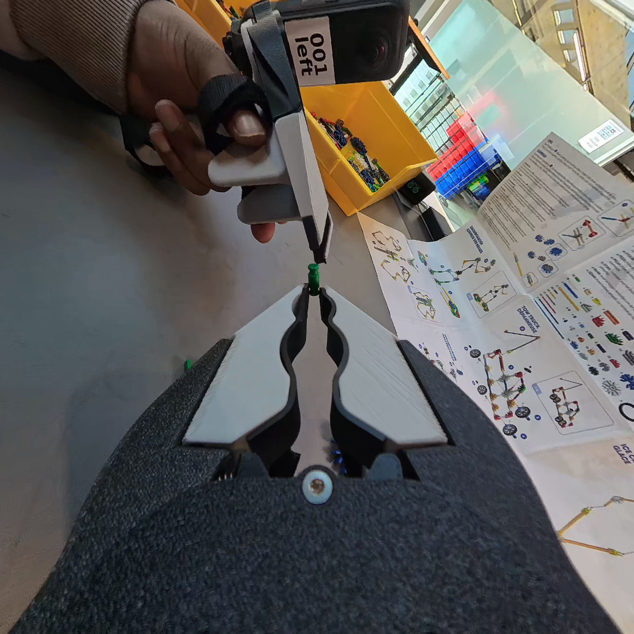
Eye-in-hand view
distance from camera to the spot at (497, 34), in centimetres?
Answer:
381.3 cm.
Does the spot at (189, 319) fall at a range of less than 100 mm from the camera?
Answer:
No.
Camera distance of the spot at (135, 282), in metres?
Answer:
0.164 m.
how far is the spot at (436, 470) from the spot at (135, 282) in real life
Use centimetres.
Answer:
18.2 cm.
